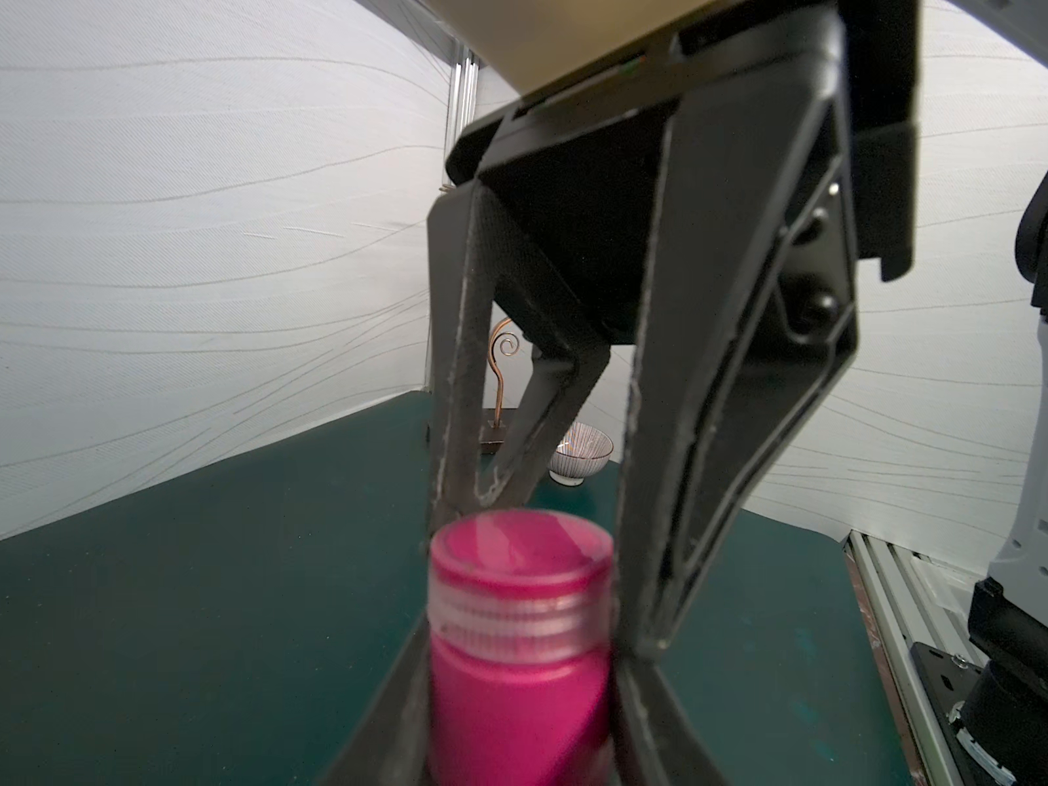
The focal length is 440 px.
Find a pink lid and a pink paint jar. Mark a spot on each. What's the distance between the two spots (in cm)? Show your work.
Pink lid: pixel (511, 604), depth ≈ 6.8 cm
Pink paint jar: pixel (511, 729), depth ≈ 6.8 cm
Offset across the image ≈ 1.8 cm
Depth offset = 6.8 − 6.8 = 0.0 cm
Total distance = √(offset across the image² + depth offset²) = √(1.8² + 0.0²) = 1.8 cm
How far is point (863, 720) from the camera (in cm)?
35.4
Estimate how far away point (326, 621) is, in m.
0.357
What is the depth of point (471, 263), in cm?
11.0
